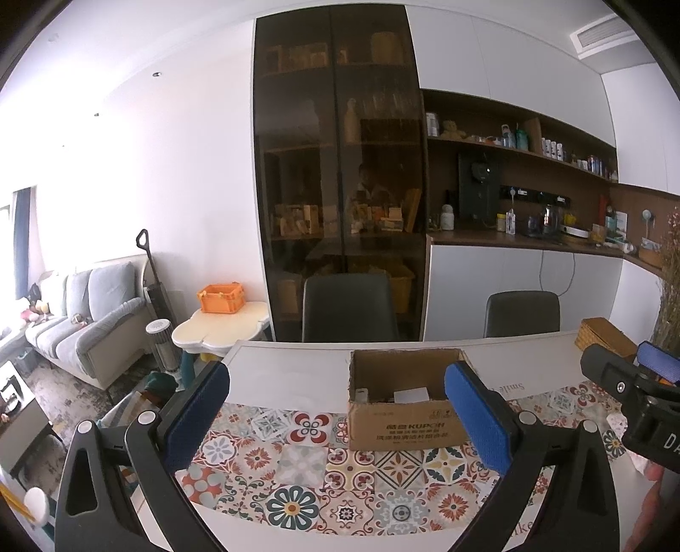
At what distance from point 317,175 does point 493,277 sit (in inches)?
39.35

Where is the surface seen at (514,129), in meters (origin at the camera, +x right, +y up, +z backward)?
(1.105, 0.995, -1.122)

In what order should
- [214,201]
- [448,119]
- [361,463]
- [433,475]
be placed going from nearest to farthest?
[433,475], [361,463], [448,119], [214,201]

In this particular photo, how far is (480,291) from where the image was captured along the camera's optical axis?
1149 mm

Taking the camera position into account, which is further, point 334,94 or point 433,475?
point 334,94

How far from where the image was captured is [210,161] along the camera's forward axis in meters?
1.51

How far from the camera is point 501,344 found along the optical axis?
71.8 centimetres

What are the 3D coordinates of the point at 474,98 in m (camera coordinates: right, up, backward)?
(0.698, 0.966, -0.920)

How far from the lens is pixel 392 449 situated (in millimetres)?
422

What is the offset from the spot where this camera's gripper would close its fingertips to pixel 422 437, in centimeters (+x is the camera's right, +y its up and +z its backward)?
(15.5, -23.6, -27.0)

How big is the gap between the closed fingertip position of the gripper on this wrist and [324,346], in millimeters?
681

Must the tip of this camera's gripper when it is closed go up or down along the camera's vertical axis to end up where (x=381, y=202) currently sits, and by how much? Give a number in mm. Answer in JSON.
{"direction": "up", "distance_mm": 459}

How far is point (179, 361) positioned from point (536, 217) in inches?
94.71

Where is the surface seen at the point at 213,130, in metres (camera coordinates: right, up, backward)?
(-0.860, 1.099, -1.426)

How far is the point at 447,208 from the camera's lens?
1264 millimetres

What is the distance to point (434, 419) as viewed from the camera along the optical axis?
1.240 feet

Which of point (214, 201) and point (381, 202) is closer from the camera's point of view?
point (381, 202)

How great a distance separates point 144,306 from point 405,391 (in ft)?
6.62

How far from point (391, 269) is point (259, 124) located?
1.02 m

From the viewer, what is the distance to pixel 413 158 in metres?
1.11

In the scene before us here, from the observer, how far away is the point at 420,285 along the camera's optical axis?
131.5 centimetres

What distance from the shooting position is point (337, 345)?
2.614 ft

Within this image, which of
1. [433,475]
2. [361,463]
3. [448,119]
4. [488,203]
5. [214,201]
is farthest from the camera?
[214,201]

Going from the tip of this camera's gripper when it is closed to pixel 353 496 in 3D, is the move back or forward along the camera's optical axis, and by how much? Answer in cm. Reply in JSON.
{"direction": "forward", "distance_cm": 20.8}

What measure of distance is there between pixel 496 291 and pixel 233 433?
1.25 meters

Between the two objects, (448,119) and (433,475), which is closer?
(433,475)

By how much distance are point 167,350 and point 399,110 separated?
1.90m
